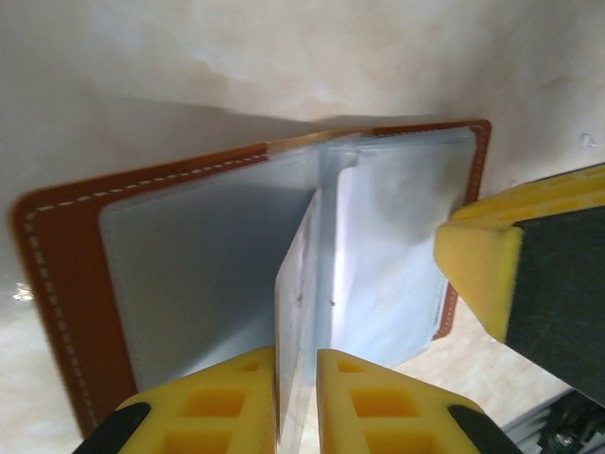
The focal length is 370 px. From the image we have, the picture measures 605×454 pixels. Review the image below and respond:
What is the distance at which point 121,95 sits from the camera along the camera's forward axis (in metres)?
0.088

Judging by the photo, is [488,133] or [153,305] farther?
[488,133]

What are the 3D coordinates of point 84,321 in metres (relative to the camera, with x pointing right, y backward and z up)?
(-0.058, -0.100, -0.025)

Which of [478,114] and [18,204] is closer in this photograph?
[18,204]

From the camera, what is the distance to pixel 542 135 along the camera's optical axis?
0.168m

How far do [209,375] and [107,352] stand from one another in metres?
0.050

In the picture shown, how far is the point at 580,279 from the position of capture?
0.296 feet

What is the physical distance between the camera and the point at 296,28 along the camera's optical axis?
0.100 m

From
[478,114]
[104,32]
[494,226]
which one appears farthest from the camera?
[478,114]

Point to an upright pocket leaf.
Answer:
(302, 265)

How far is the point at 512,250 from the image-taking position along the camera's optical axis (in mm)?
99

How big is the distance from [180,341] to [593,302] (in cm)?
11.3

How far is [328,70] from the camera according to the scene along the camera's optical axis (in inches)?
4.30

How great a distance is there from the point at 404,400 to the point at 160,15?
0.098 meters

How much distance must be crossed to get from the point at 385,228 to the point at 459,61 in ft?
0.212

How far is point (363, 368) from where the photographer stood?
0.255 feet

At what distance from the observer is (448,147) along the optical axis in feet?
0.432

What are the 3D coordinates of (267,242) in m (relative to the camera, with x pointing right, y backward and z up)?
(-0.009, -0.116, -0.004)
